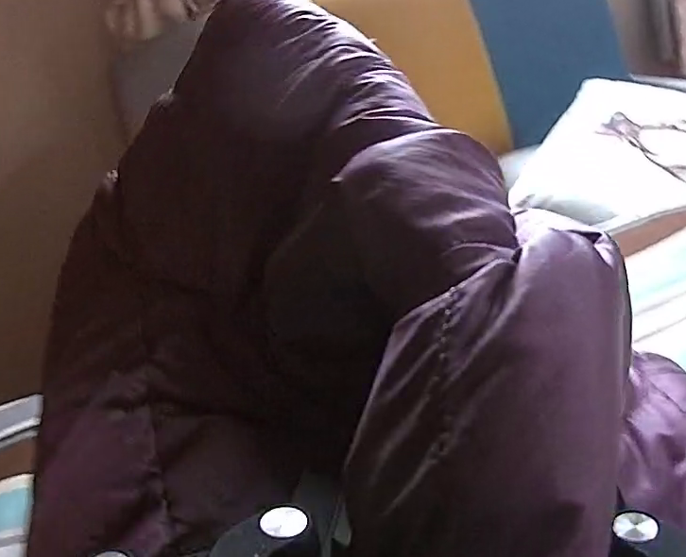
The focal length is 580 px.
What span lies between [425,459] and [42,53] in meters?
1.49

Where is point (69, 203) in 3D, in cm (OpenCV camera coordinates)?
(-69.9, -18.4, 135.6)

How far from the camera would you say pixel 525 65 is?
3.772 feet

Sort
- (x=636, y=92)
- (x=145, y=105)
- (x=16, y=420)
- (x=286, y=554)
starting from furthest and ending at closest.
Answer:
1. (x=145, y=105)
2. (x=636, y=92)
3. (x=16, y=420)
4. (x=286, y=554)

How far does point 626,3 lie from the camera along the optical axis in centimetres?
142.5

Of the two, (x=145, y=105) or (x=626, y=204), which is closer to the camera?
(x=626, y=204)

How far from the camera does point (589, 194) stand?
0.74m

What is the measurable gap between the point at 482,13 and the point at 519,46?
10.8cm

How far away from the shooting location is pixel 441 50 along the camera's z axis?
111.4cm

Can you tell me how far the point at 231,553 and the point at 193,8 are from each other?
129.8cm

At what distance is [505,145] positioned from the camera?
45.41 inches

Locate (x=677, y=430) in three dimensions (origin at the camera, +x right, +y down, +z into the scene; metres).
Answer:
(0.154, 0.073, 0.234)

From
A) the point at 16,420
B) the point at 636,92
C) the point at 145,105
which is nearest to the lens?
the point at 16,420

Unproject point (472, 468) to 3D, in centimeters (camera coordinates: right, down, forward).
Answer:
(1.6, 2.5, 7.2)

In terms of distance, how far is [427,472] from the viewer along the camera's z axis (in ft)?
0.24

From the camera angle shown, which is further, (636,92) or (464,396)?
(636,92)

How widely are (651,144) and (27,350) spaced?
61.47 inches

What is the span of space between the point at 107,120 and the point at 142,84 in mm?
309

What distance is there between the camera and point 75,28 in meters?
1.21

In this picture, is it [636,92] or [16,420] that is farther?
[636,92]

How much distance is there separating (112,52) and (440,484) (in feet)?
4.40

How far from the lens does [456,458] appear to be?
0.07 m

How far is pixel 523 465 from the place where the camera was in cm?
6.9
